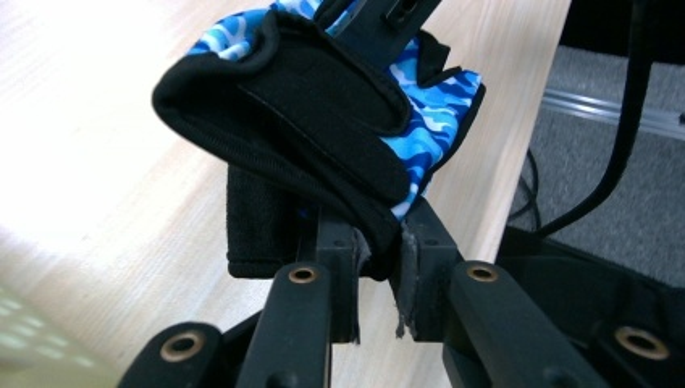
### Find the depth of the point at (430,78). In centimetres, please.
Around 12.1 centimetres

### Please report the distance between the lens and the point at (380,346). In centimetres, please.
Around 14.1 centimetres

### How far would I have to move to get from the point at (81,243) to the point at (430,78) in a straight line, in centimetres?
Around 18.5 centimetres

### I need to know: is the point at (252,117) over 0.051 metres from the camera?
Yes

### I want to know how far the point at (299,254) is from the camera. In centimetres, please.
Around 9.4 centimetres

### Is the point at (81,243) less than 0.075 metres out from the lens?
No

